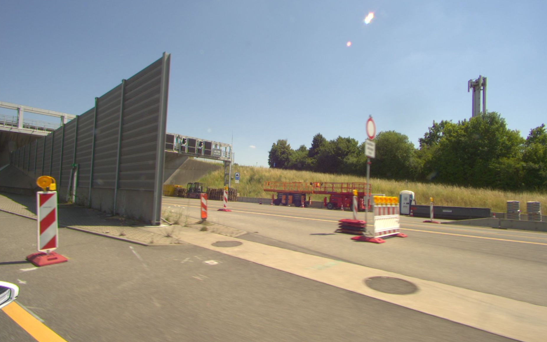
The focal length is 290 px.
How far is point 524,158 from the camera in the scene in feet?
129

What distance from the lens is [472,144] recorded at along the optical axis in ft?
139

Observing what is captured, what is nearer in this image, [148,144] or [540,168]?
[148,144]

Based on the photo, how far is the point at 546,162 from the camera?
37611mm

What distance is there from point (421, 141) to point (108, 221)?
6046 centimetres

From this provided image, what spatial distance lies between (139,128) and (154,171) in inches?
90.3

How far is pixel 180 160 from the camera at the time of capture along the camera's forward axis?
63735mm

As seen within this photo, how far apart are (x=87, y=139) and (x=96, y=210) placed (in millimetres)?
5540

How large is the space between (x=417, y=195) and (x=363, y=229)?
1082 inches

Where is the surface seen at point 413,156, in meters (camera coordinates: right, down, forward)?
(26.35, -2.63, 54.38)

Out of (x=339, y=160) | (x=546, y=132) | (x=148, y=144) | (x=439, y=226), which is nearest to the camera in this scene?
(x=148, y=144)

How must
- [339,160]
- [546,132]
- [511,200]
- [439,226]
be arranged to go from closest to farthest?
[439,226], [511,200], [546,132], [339,160]

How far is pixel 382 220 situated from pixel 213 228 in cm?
531

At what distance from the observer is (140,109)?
38.4ft

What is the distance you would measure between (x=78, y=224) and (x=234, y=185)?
42.5m

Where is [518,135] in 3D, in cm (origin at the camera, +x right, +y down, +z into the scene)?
(3832, -535, 4520)

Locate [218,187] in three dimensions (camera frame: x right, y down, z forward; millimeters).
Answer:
(-10136, 2946, 53355)

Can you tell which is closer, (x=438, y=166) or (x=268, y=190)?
(x=268, y=190)

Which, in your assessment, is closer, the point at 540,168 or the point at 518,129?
the point at 540,168

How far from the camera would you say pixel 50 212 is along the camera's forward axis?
17.8ft

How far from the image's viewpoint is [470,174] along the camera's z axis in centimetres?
4260

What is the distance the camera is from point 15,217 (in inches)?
440

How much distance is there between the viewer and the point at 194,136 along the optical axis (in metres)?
44.6
